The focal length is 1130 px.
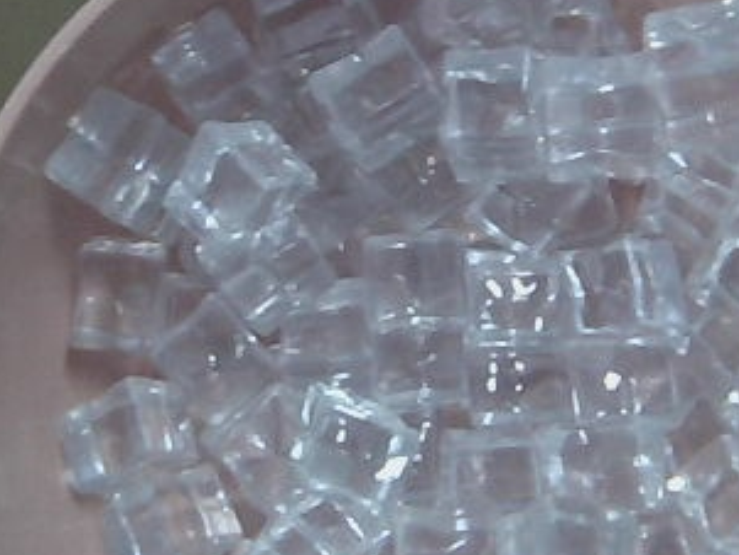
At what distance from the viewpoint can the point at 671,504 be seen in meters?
0.271

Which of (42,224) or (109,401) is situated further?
(109,401)

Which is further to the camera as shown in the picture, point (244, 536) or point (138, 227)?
point (244, 536)

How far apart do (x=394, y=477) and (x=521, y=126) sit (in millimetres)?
88

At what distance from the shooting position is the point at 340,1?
0.253m

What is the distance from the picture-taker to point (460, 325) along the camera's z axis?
0.895ft

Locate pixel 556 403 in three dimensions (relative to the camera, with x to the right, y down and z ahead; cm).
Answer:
(4.3, 2.9, 27.5)

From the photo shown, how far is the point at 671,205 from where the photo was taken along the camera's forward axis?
0.262 meters

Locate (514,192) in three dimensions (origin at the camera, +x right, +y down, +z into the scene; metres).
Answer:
(0.033, -0.020, 0.265)

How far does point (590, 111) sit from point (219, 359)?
102 mm

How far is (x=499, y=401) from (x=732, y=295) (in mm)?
58

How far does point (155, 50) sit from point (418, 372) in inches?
3.84

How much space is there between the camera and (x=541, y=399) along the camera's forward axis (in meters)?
0.275

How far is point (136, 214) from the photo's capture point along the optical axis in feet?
0.828

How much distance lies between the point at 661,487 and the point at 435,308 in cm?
6.4

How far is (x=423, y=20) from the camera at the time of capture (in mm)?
252

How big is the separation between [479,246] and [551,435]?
0.154 feet

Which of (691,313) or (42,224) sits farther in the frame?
(691,313)

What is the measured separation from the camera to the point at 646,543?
27.2 cm

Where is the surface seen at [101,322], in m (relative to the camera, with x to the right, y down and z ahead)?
(-0.062, 0.011, 0.263)

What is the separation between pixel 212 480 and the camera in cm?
27.2
